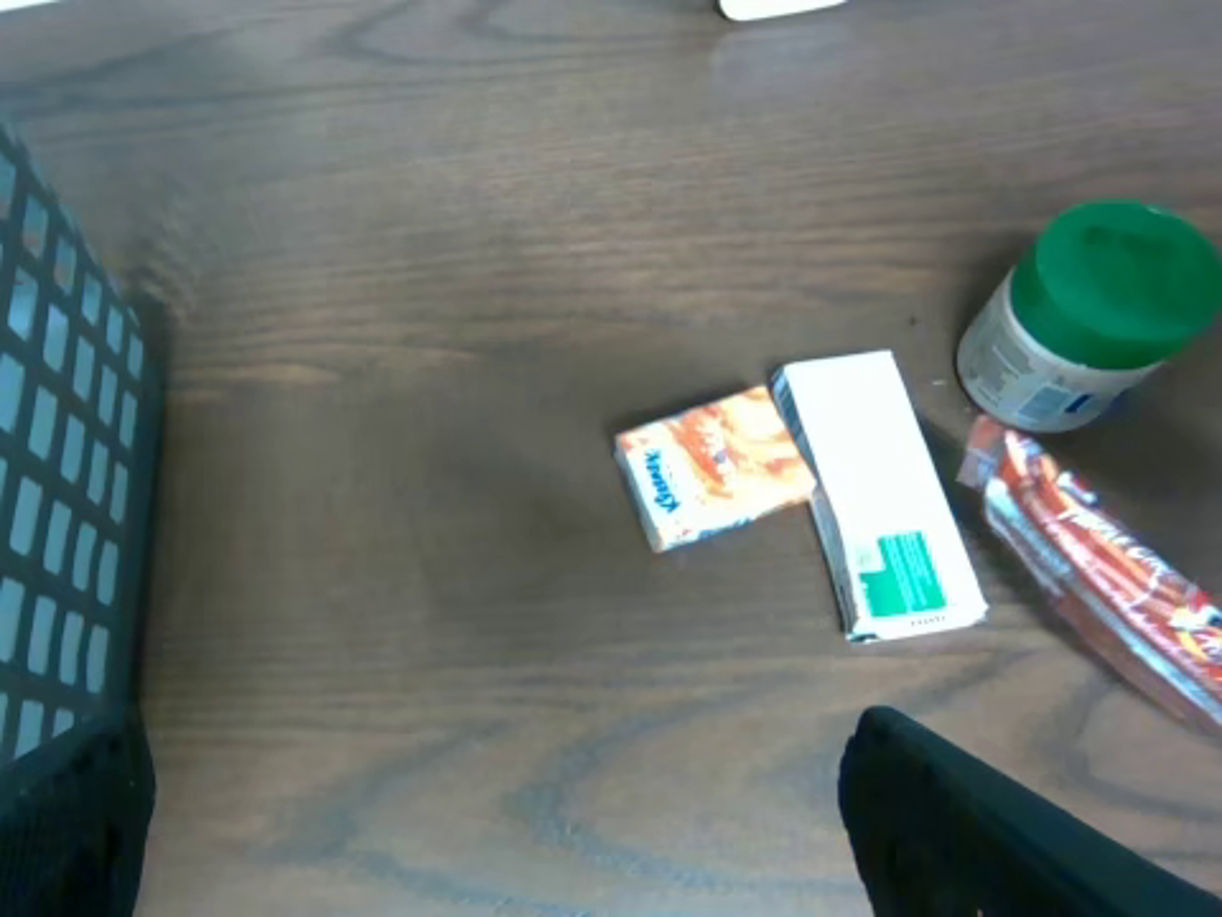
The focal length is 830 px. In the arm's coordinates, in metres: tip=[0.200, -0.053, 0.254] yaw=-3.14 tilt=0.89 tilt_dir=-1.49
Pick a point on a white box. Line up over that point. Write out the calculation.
White box: at (887, 531)
Where the gripper would land: (555, 814)
Error right in the picture ≈ 0.142 m
Error up in the picture ≈ 0.110 m
Picture right, in the arm's axes = (cos(yaw), sin(yaw)) = (cos(-3.14), sin(-3.14)) = (-1.000, -0.002)
Picture up, in the arm's axes = (-sin(yaw), cos(yaw)) = (0.002, -1.000)
Move = error right × picture right + error up × picture up = 0.142 × (-1.000, -0.002) + 0.110 × (0.002, -1.000) = (-0.142, -0.110) m
Target = tip + move = (0.200, -0.053) + (-0.142, -0.110) = (0.058, -0.163) m
Length of the move = √((-0.142)² + (-0.110)²) = 0.180 m
Already lined up (within 0.02 m)? 0.180 ≥ 0.02, so no
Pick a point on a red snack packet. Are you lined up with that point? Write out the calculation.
Red snack packet: at (1141, 612)
Where the gripper would land: (555, 814)
Error right in the picture ≈ 0.224 m
Error up in the picture ≈ 0.070 m
Picture right, in the arm's axes = (cos(yaw), sin(yaw)) = (cos(-3.14), sin(-3.14)) = (-1.000, -0.002)
Picture up, in the arm's axes = (-sin(yaw), cos(yaw)) = (0.002, -1.000)
Move = error right × picture right + error up × picture up = 0.224 × (-1.000, -0.002) + 0.070 × (0.002, -1.000) = (-0.224, -0.070) m
Target = tip + move = (0.200, -0.053) + (-0.224, -0.070) = (-0.024, -0.123) m
Length of the move = √((-0.224)² + (-0.070)²) = 0.235 m
Lined up (within 0.02 m)? 0.235 ≥ 0.02, so no
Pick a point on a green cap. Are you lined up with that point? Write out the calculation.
Green cap: at (1118, 276)
Where the gripper would land: (555, 814)
Error right in the picture ≈ 0.222 m
Error up in the picture ≈ 0.189 m
Picture right, in the arm's axes = (cos(yaw), sin(yaw)) = (cos(-3.14), sin(-3.14)) = (-1.000, -0.002)
Picture up, in the arm's axes = (-sin(yaw), cos(yaw)) = (0.002, -1.000)
Move = error right × picture right + error up × picture up = 0.222 × (-1.000, -0.002) + 0.189 × (0.002, -1.000) = (-0.222, -0.189) m
Target = tip + move = (0.200, -0.053) + (-0.222, -0.189) = (-0.022, -0.242) m
Length of the move = √((-0.222)² + (-0.189)²) = 0.292 m
Lined up (within 0.02 m)? 0.292 ≥ 0.02, so no
